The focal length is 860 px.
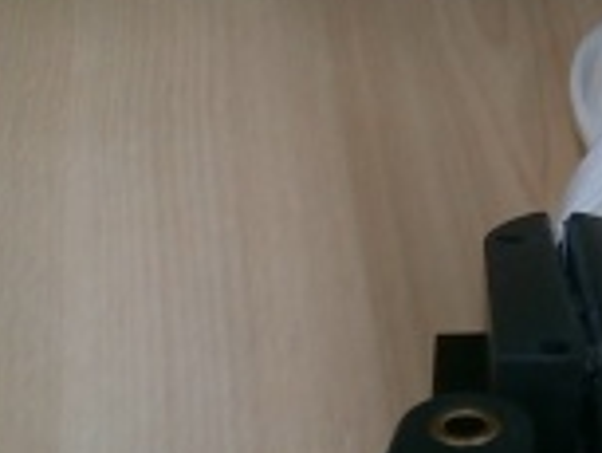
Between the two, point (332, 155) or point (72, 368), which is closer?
point (72, 368)

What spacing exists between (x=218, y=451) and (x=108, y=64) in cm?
9.9

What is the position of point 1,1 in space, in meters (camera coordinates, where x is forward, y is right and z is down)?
(0.228, -0.071, -0.055)

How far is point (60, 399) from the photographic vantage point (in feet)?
0.576

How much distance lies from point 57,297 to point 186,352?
29mm

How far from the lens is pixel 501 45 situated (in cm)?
21.6

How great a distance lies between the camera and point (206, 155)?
0.665 feet

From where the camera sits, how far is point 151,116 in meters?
0.209

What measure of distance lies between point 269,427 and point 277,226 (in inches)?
1.76

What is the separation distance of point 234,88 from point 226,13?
24mm

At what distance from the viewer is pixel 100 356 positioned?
18.0cm

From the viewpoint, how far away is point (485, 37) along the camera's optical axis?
0.714ft

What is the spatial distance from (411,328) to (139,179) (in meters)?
0.069

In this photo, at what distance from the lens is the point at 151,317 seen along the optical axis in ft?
0.601

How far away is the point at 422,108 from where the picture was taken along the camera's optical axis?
0.207 meters

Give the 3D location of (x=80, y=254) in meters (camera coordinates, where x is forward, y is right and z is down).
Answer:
(0.191, -0.044, 0.006)

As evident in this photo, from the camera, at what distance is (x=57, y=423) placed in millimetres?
173

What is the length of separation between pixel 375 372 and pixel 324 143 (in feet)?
0.188

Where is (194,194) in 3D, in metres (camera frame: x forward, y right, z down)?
(0.197, -0.022, -0.007)

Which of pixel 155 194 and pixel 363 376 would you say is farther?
pixel 155 194
